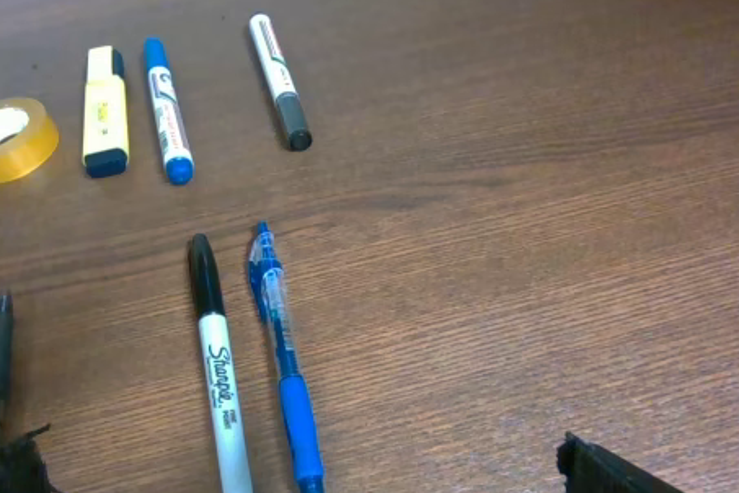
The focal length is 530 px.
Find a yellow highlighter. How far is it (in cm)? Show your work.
Position in the image: (105, 142)
Edge pixels: (85, 111), (126, 111)
Span in the image = 126 - 85 = 41 px
Actual span: about 2.5 cm
Distance = focal length * actual span / span in the image = 530 * 2.5 / 41 = 32.3 cm
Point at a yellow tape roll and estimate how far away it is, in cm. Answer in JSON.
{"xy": [7, 137], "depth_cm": 30.9}
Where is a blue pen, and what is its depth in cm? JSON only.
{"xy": [265, 266], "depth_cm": 25.1}
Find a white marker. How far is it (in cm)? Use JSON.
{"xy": [227, 425], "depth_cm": 20.5}
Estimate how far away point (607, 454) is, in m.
0.084
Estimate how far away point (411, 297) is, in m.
0.246
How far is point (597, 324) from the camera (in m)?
0.232
